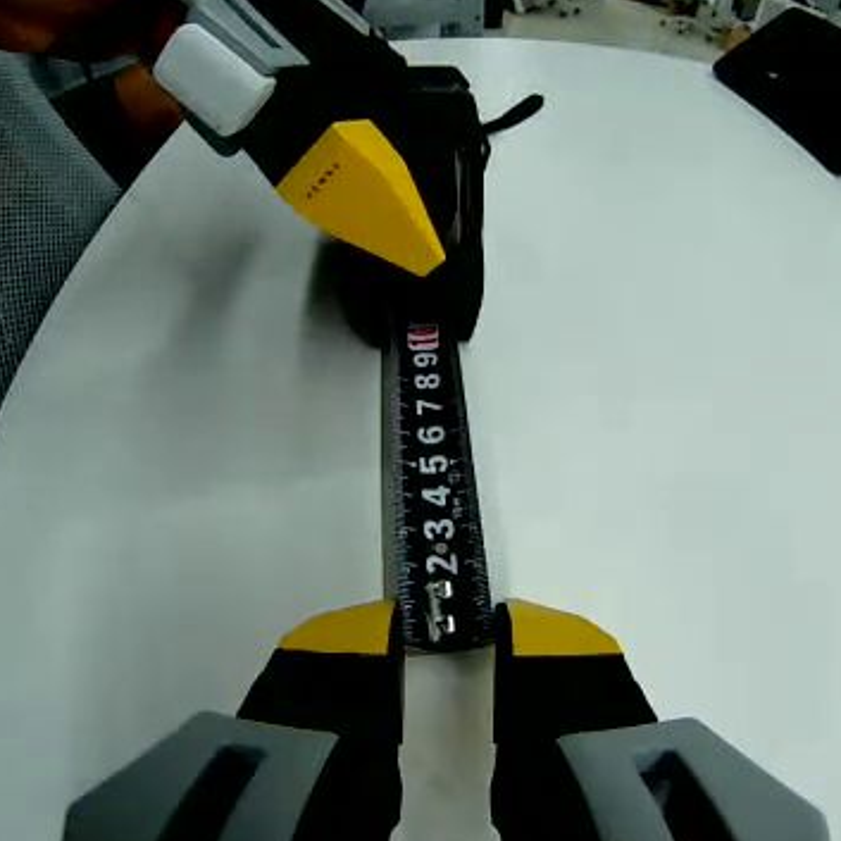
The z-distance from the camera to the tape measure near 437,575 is 114 millimetres.
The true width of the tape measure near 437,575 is 24 millimetres.
